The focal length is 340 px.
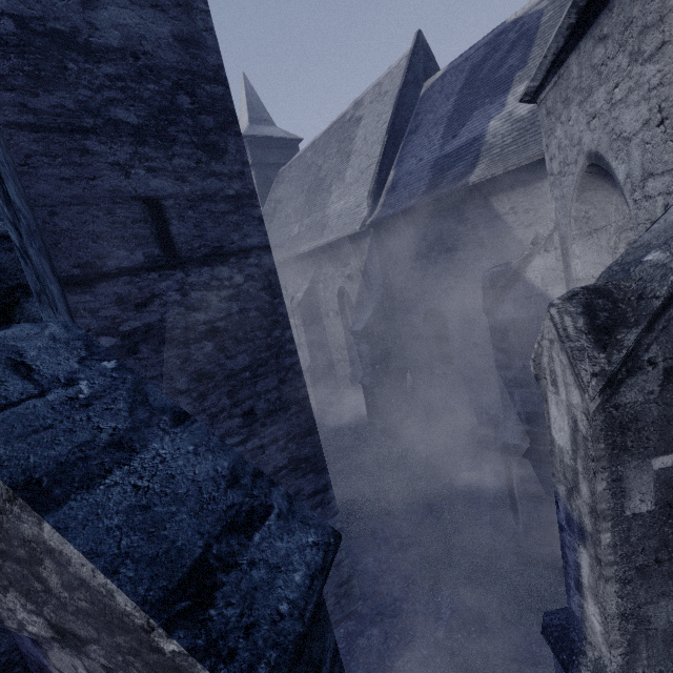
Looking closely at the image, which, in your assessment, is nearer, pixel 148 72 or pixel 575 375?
pixel 575 375

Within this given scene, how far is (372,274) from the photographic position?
11742 millimetres

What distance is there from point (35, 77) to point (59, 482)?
4.47 metres

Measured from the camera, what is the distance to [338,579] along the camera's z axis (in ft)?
19.3

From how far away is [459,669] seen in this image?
14.9ft

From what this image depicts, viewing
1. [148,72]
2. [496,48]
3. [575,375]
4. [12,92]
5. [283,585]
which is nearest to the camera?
[283,585]

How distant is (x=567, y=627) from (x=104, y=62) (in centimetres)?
736

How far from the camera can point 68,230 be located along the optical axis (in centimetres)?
366

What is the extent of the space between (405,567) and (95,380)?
7.24 m

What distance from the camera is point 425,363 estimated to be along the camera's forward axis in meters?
11.4

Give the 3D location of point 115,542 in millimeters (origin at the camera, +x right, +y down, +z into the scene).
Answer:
(-729, 677, 1108)

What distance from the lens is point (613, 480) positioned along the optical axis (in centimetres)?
224

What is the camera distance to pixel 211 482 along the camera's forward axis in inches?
57.1

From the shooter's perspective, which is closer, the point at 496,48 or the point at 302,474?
the point at 302,474

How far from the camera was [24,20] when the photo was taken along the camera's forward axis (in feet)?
11.2

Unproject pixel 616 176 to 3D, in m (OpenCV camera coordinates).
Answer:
(2.48, -1.42, 2.98)

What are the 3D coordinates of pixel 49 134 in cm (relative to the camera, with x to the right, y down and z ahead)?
(-302, -214, 355)

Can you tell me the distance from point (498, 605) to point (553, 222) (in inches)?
242

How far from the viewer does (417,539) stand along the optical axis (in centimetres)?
731

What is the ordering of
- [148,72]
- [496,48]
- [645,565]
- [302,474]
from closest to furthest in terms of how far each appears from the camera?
[645,565] < [148,72] < [302,474] < [496,48]

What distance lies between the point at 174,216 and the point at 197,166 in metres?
0.74

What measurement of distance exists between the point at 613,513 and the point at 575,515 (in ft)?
1.08
